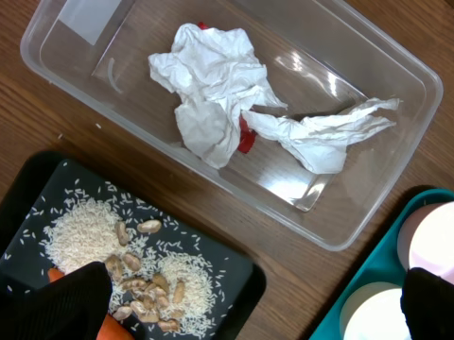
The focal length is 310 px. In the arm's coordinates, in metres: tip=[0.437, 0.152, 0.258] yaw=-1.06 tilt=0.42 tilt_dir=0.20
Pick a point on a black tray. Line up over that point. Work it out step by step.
Black tray: at (1, 275)
Where the gripper would land: (225, 187)
Error right in the picture ≈ -0.242 m
Error up in the picture ≈ -0.096 m
Picture right, in the arm's axes = (cos(yaw), sin(yaw)) = (cos(-1.06), sin(-1.06)) = (0.489, -0.872)
Picture up, in the arm's axes = (-sin(yaw), cos(yaw)) = (0.872, 0.489)
Move = error right * picture right + error up * picture up = -0.242 * (0.489, -0.872) + (-0.096) * (0.872, 0.489) = (-0.202, 0.164) m
Target = tip + move = (0.437, 0.152) + (-0.202, 0.164) = (0.235, 0.316) m
Distance to move = sqrt((-0.202)^2 + 0.164^2) = 0.260 m
Lined up before moving (within 0.02 m)? 0.260 >= 0.02, so no
